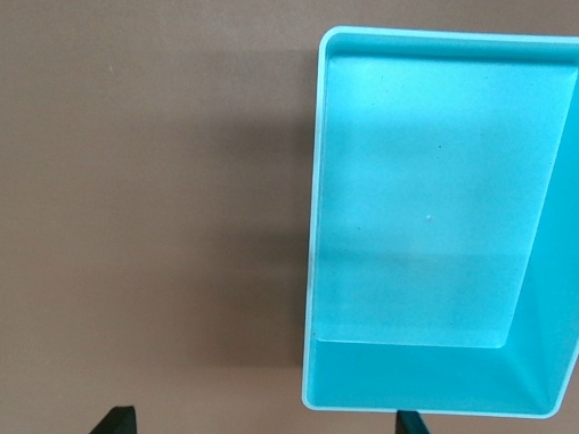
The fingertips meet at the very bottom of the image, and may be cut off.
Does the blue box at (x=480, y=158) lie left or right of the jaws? Going by the photo, right.
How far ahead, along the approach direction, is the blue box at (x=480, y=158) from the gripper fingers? Estimated 0.266 m.
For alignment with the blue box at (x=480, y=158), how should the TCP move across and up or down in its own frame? Shift 0.184 m to the right and 0.126 m up.
